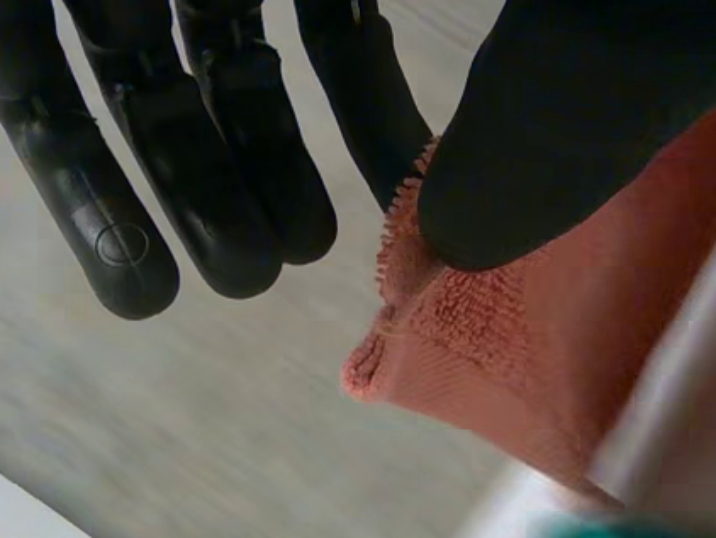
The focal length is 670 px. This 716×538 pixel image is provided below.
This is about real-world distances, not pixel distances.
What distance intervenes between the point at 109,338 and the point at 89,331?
0.020 m

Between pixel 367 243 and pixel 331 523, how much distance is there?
0.851 feet

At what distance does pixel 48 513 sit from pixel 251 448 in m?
0.198

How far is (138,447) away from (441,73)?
0.435 metres

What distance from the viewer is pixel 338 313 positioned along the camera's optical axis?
59.9cm

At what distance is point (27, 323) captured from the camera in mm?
597

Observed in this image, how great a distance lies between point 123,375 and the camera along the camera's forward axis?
59.9cm

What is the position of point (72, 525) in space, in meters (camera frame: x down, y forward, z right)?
(0.238, 0.589, -0.265)

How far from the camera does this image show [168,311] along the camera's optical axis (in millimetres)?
598

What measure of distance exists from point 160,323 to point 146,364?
1.58 inches

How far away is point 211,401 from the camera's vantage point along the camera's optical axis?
600mm

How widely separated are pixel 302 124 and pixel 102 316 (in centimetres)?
25.3

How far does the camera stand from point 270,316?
59.8 cm

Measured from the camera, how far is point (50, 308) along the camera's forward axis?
1.957 ft

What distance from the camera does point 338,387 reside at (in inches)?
23.65

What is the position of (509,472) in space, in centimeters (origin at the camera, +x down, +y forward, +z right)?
(18.1, 59.4, 13.4)

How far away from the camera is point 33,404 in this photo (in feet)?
1.965

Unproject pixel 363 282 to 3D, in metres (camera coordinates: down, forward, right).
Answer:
(0.013, 0.598, 0.005)
